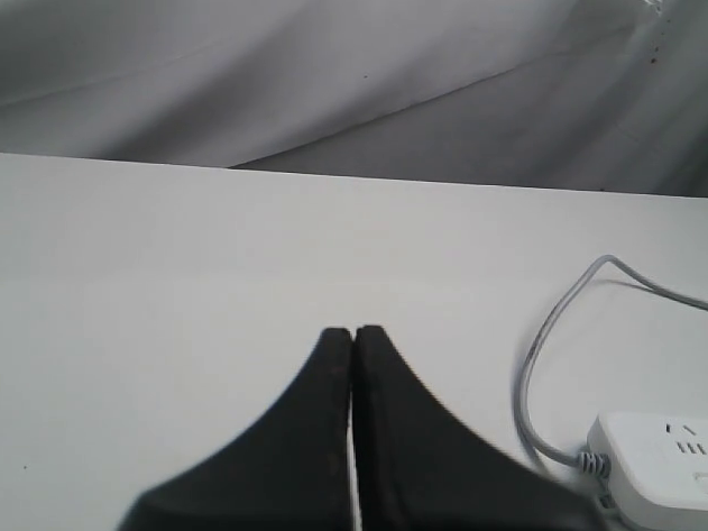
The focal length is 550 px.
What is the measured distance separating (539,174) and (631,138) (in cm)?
18.4

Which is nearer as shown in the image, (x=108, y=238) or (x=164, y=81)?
(x=108, y=238)

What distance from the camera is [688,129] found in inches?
41.50

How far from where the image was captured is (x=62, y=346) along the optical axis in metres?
0.38

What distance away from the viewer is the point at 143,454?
0.32 metres

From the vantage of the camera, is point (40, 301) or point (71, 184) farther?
point (71, 184)

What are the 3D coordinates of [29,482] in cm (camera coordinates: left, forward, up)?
(16.9, 29.4, -11.2)

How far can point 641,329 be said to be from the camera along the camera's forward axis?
0.46 m

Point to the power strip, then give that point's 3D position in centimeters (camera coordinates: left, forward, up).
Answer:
(662, 468), at (-16.8, 31.0, -11.0)

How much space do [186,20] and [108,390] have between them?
1.812ft

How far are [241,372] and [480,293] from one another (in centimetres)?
22.2

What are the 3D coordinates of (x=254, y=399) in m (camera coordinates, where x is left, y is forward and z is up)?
(0.064, 0.358, -0.085)

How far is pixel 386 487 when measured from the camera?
6.4 cm

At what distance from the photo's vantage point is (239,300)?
1.448 ft

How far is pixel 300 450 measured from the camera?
0.234 ft

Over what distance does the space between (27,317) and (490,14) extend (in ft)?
2.46

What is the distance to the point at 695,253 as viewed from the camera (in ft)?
1.95

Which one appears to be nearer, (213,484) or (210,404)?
(213,484)
